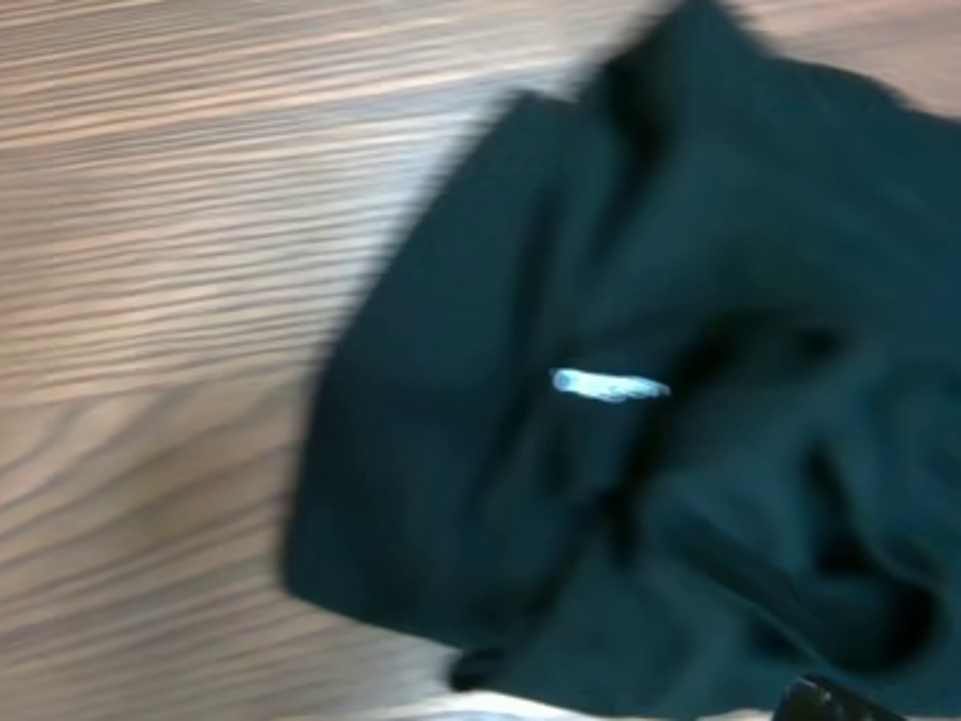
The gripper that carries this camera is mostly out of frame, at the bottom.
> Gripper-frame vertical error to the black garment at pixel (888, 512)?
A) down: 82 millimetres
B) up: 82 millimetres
A)
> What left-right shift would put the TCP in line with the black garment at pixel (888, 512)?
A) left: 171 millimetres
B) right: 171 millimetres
B)
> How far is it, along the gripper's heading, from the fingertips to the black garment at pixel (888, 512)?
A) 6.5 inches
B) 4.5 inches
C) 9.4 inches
A)
